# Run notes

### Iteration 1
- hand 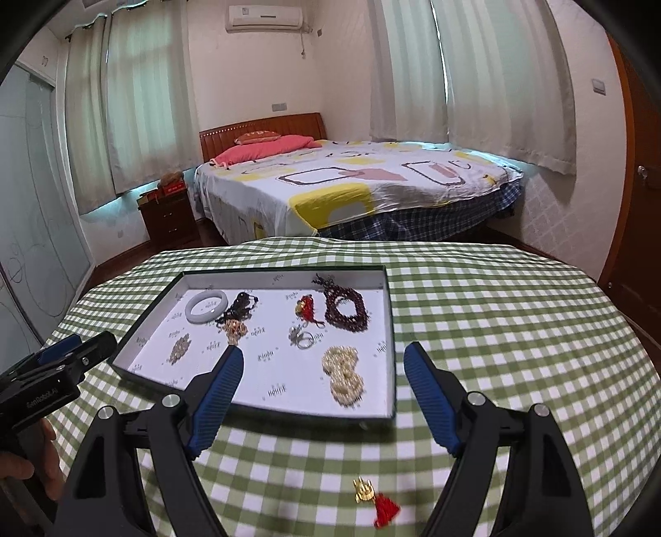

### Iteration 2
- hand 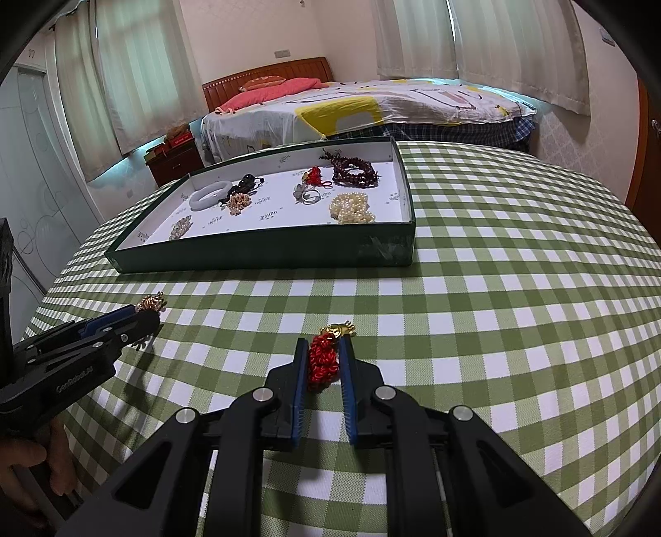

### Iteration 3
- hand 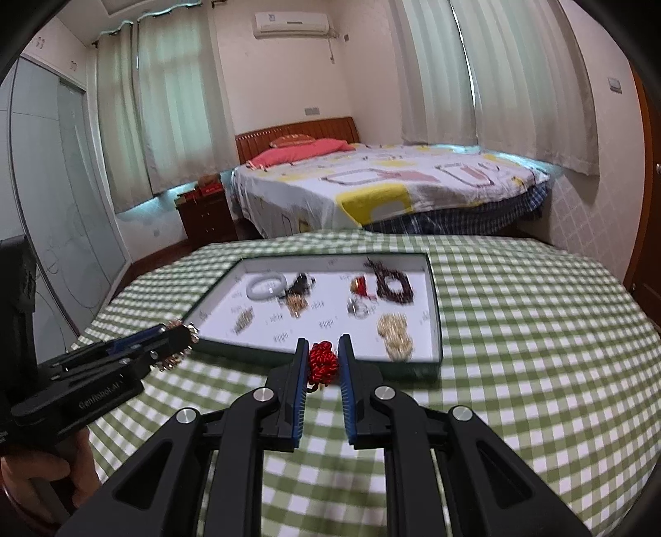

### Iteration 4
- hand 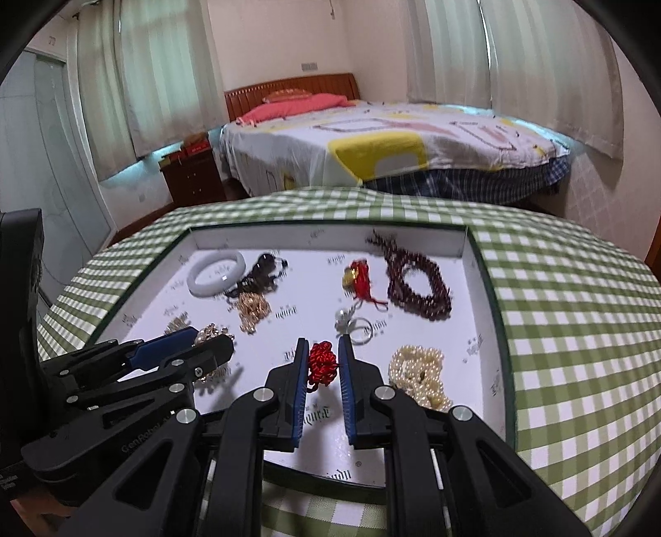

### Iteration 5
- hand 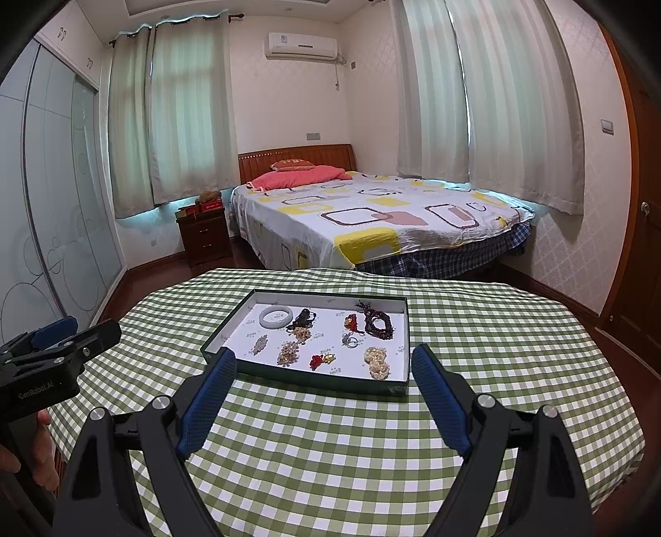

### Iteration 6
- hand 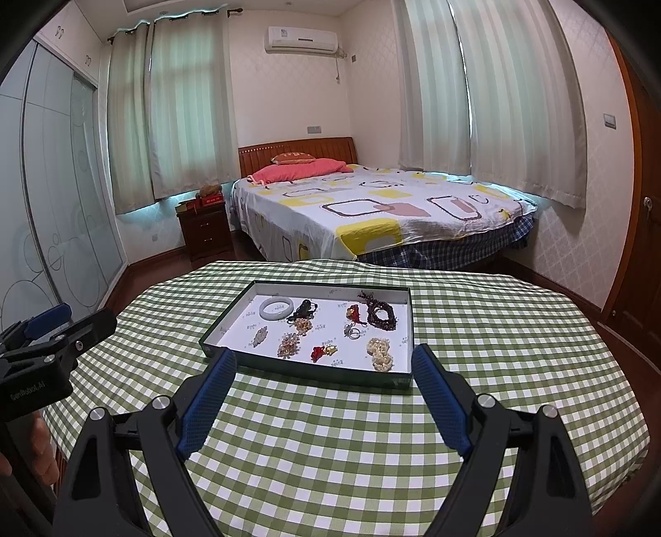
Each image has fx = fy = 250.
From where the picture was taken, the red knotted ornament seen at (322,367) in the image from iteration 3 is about 0.114 metres away.
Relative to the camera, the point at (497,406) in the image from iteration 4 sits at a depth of 0.102 metres.
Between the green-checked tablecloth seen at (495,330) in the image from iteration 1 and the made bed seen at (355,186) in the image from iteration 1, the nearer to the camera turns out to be the green-checked tablecloth.
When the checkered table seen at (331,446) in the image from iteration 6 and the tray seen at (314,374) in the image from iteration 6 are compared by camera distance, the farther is the tray.
